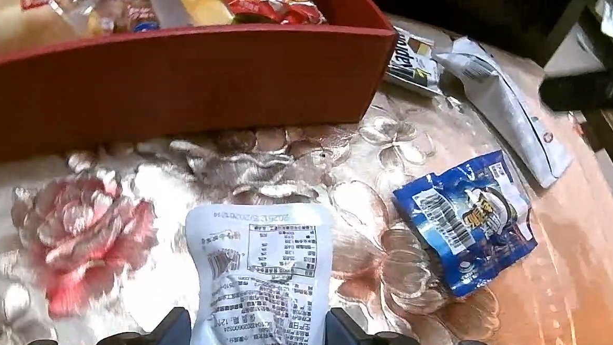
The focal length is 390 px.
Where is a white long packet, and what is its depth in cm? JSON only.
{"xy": [262, 260], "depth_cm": 16.0}
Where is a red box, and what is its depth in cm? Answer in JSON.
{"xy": [173, 80], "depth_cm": 17.9}
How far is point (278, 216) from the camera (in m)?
0.169
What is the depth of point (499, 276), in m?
0.195
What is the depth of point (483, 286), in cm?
19.1
